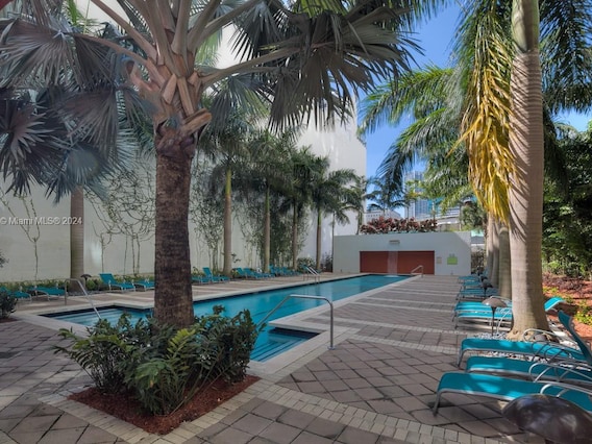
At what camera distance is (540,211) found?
5203 mm

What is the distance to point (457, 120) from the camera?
831cm

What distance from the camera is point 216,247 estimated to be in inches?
786

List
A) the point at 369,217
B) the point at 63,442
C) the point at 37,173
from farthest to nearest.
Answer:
1. the point at 369,217
2. the point at 37,173
3. the point at 63,442

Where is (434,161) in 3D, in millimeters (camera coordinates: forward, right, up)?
(13446, 5352, 2367)

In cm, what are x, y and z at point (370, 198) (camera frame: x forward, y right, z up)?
(2883, 622, 196)

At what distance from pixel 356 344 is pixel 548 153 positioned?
710cm

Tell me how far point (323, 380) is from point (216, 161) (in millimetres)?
15874

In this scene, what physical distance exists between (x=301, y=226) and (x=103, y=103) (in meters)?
22.2

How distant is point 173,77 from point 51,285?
12.1 m

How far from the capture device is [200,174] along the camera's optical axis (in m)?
19.0

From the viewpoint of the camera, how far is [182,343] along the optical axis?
125 inches

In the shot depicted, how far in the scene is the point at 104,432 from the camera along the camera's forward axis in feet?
9.38

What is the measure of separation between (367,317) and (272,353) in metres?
2.80

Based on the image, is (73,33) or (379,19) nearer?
(379,19)

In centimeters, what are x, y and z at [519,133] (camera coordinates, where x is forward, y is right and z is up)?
(535, 342, 135)

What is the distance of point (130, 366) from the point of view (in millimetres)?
3066

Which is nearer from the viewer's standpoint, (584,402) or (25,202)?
(584,402)

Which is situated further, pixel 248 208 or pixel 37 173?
pixel 248 208

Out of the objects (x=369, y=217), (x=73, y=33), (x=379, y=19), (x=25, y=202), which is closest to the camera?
(x=379, y=19)

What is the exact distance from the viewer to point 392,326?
23.3ft

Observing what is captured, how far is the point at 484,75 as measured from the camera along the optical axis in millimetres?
5663

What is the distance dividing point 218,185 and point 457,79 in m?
13.9
